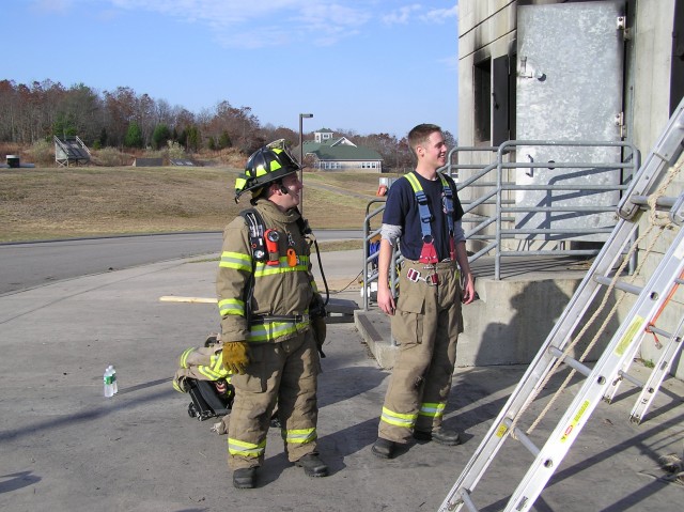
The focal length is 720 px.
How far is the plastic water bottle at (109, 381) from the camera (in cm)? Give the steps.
Edges: (109, 365), (109, 397)
Real size ≈ 25.6 cm
Size in the image = 397 − 365 = 32 px
Depth = focal length × real size / size in the image = 720 × 25.6 / 32 = 576.0 cm
